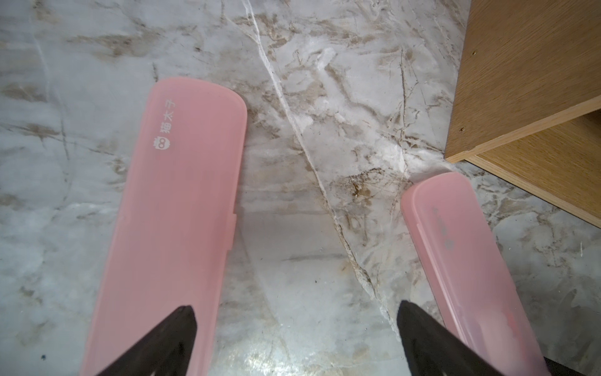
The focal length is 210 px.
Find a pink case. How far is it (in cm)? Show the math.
Pixel: (176, 220)
Edge pixels: (116, 222), (230, 247)
Span in the image = √((230 - 116)² + (247 - 222)²) = 117 px
Actual span ≈ 8.5 cm
Depth = focal length · actual span / span in the image = 210 · 8.5 / 117 = 15.3 cm
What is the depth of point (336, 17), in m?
0.227
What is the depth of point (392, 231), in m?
0.201
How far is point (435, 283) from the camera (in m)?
0.192
